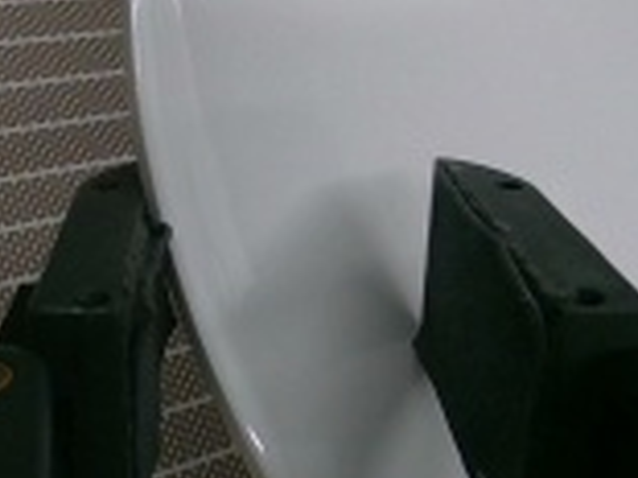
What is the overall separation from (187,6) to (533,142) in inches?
2.22

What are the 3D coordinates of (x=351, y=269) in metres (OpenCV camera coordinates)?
(0.003, 0.003, 0.100)

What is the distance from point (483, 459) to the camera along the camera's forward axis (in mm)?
86

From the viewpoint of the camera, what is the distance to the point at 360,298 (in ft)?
0.326

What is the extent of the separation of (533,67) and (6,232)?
0.127 metres

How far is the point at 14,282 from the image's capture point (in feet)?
0.652

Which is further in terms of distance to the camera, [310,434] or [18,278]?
[18,278]

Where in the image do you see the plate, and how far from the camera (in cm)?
(635, 10), 15.1 cm

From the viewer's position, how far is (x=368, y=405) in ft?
0.311

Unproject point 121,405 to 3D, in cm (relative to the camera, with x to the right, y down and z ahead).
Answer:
(-1.7, 1.4, 7.4)

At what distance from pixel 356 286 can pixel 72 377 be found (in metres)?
0.037

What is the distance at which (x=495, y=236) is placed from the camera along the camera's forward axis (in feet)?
0.280

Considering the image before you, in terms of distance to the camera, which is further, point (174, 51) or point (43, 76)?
point (43, 76)

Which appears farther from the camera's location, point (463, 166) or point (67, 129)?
point (67, 129)

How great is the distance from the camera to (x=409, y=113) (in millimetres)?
117

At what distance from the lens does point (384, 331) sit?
99 millimetres

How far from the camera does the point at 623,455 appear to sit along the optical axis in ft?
0.256

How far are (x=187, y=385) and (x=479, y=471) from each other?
13.1 centimetres
